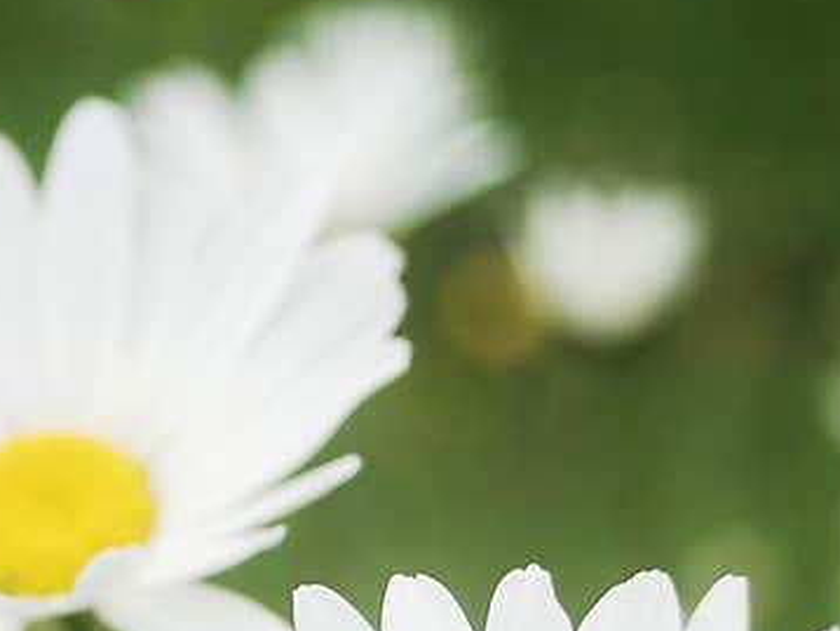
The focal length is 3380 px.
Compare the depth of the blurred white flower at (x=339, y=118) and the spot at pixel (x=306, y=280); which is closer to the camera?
spot at pixel (x=306, y=280)
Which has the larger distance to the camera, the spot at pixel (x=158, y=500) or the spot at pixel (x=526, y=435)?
spot at pixel (x=526, y=435)
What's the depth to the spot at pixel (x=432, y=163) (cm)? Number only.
34.1
